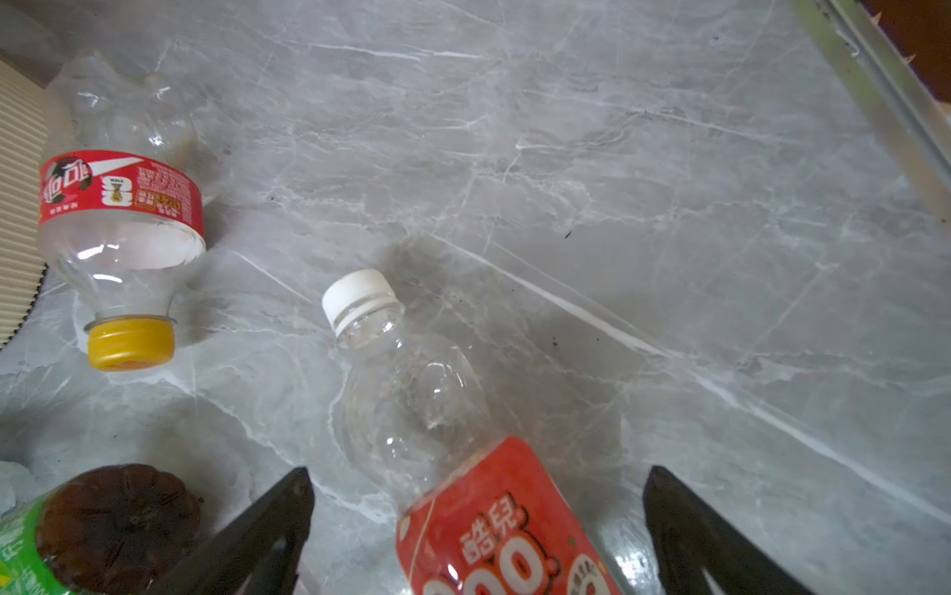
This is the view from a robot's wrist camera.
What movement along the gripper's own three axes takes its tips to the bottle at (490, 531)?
0.6 cm right, 2.1 cm down, 0.0 cm forward.
